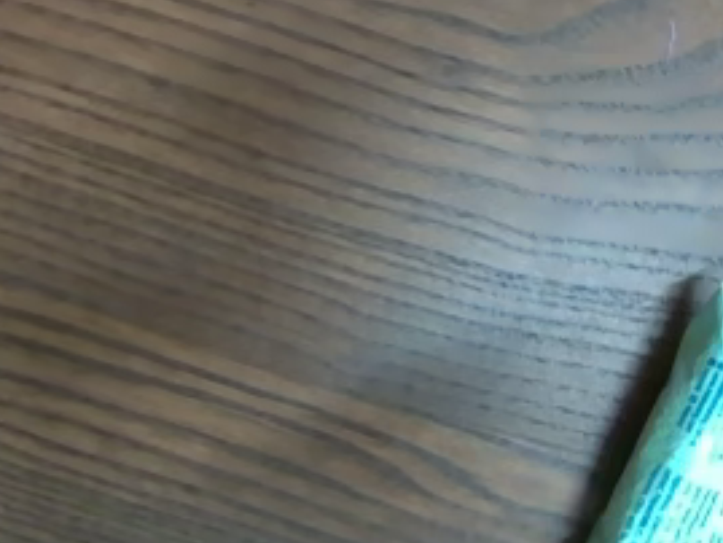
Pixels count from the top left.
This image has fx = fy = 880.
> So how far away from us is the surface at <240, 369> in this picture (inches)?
8.5 inches.
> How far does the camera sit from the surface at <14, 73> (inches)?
8.5 inches.
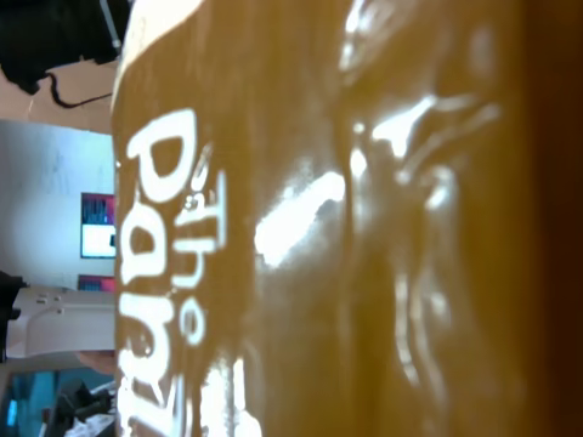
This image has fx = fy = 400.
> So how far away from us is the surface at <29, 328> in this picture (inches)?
15.9 inches.
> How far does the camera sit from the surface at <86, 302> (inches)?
17.1 inches.
